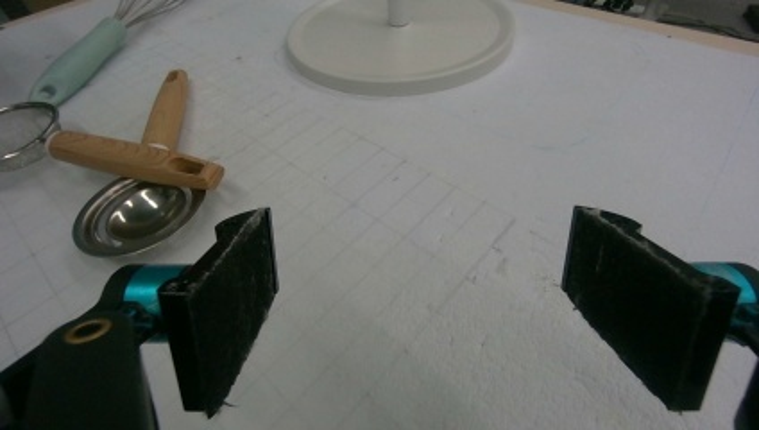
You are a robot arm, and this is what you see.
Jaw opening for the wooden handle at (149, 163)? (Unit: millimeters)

Something like 18 millimeters.

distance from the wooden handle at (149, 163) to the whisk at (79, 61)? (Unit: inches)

About 8.2 inches apart.

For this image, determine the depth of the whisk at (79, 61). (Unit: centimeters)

About 34.1 centimeters.

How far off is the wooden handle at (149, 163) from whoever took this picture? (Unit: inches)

The wooden handle at (149, 163) sits about 8.7 inches away.

